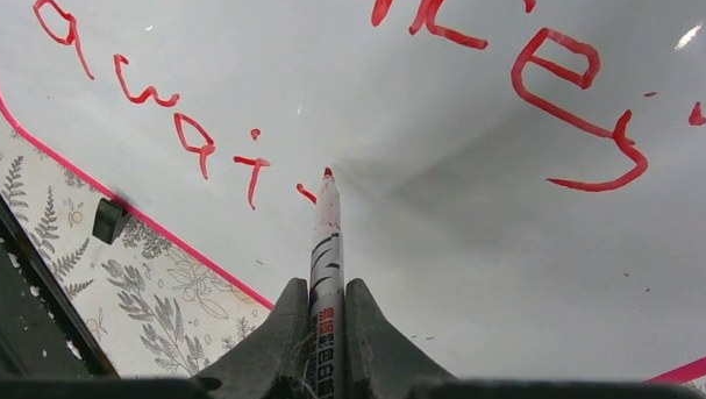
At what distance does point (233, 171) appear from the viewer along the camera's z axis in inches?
9.21

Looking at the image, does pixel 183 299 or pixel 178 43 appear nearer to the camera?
pixel 178 43

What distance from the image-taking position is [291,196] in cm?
22.5

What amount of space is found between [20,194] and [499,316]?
313 mm

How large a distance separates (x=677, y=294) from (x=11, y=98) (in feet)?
1.102

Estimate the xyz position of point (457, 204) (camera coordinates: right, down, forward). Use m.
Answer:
(0.039, 0.002, 0.190)

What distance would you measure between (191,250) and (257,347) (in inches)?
8.65

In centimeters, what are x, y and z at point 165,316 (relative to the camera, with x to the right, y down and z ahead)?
(-12.4, 7.8, 32.3)

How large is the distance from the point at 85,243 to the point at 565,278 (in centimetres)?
29.2

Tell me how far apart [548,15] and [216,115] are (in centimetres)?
13.6

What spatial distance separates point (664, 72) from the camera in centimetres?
13.8

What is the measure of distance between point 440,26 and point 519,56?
25 mm

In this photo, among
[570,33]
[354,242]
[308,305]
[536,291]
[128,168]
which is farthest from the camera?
[128,168]

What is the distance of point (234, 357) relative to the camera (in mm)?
83

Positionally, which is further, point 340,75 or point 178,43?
point 178,43

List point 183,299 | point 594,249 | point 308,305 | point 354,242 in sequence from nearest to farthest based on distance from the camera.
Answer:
point 308,305 → point 594,249 → point 354,242 → point 183,299

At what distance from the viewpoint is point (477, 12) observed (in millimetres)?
149

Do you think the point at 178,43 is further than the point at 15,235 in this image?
No

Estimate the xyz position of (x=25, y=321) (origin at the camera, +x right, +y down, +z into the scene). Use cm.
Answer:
(-22.6, 8.4, 32.9)

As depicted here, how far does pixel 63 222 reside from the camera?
0.326 metres

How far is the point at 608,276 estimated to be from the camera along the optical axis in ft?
0.589

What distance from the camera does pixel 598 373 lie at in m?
0.207

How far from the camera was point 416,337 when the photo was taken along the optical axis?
0.245 m
